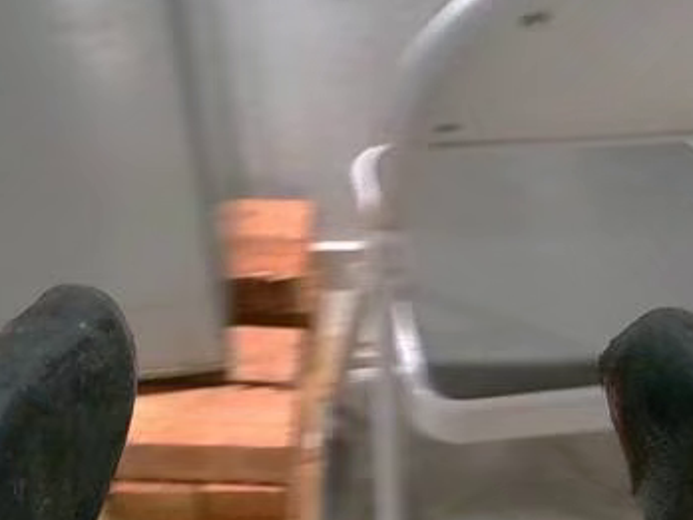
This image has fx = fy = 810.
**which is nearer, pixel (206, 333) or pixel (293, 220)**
pixel (206, 333)

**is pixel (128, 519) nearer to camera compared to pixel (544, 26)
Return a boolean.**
false

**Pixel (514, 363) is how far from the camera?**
55.8 centimeters

